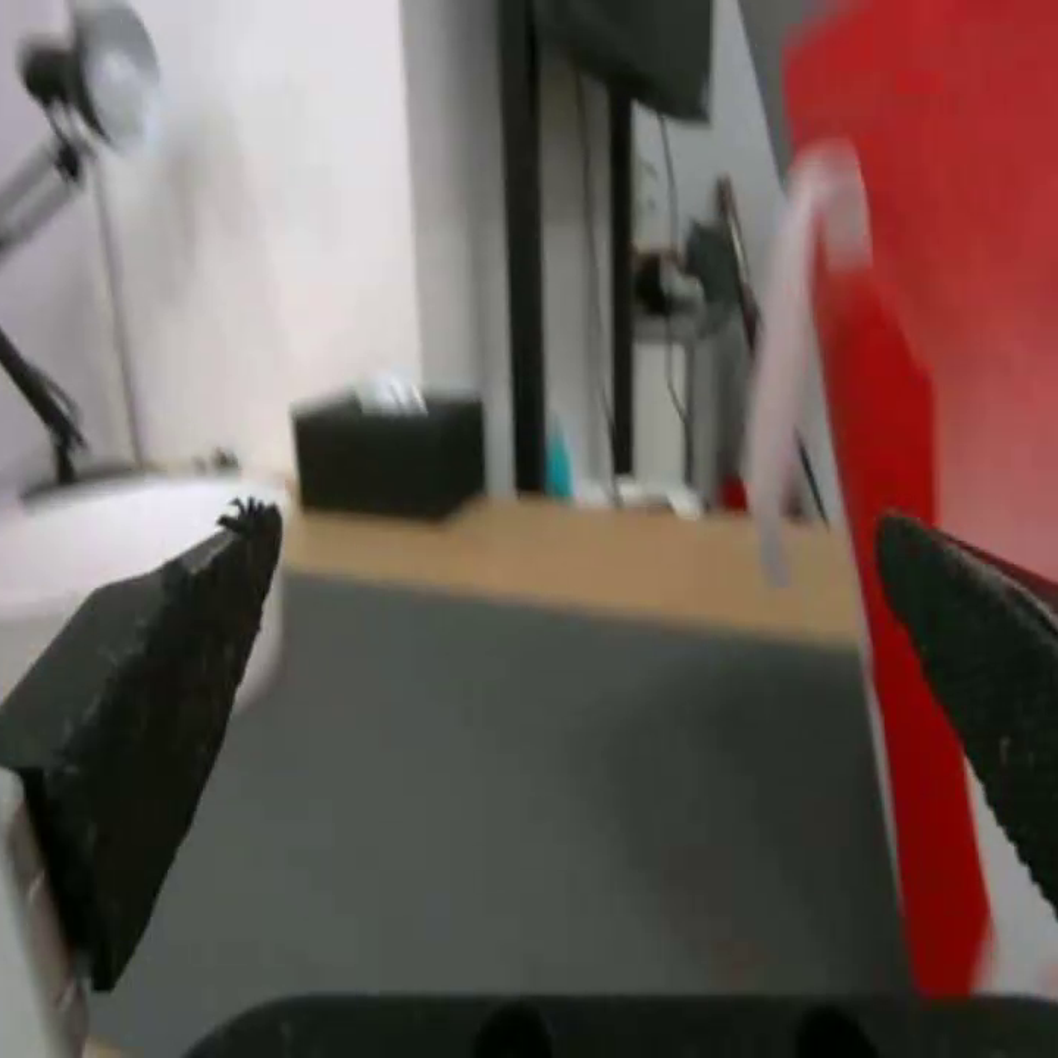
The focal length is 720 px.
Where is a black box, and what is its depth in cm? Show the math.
Pixel: (410, 465)
Edge pixels: (297, 457), (484, 457)
Size in the image = 484 - 297 = 187 px
Real size: about 22.7 cm
Depth = focal length * real size / size in the image = 720 * 22.7 / 187 = 87.4 cm
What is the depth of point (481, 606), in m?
0.643
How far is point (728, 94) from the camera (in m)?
2.813
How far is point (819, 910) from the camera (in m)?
0.347
